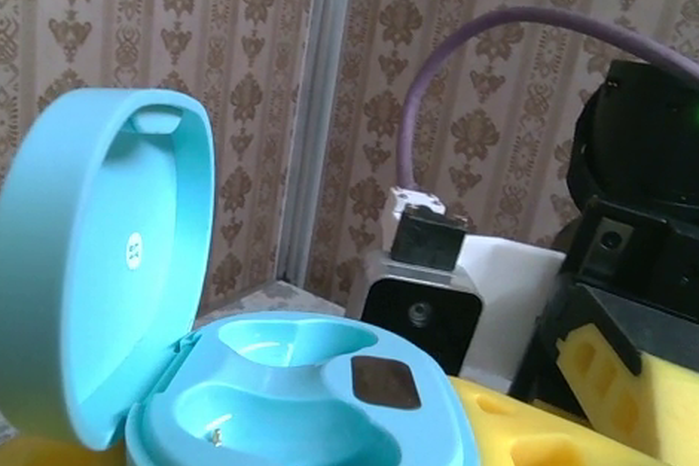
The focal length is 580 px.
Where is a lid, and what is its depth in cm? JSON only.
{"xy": [100, 231], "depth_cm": 6.7}
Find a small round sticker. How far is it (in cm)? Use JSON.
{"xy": [133, 252], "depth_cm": 7.7}
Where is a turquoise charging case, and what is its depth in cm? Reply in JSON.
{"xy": [289, 435], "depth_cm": 6.7}
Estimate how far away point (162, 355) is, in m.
0.081
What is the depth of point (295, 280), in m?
0.995
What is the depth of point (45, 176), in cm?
5.0
